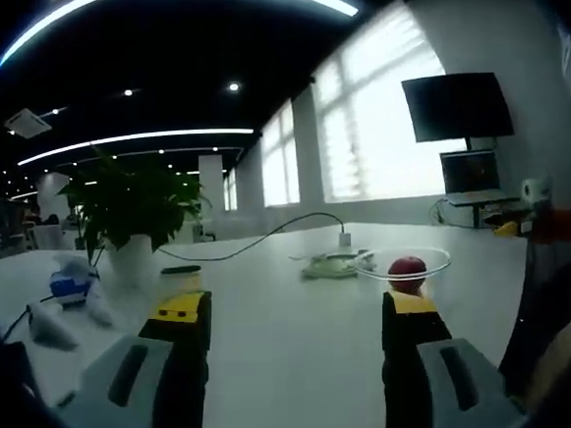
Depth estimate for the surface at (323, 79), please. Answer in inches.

About 87.3 inches.

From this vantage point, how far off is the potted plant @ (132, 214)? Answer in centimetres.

I'd say 31.9 centimetres.

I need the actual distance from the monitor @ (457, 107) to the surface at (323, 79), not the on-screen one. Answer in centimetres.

Just about 198.6 centimetres.

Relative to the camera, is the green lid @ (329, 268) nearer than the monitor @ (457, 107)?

yes

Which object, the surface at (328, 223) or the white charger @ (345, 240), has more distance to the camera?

I'd go with the surface at (328, 223).

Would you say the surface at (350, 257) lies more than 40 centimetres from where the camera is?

yes

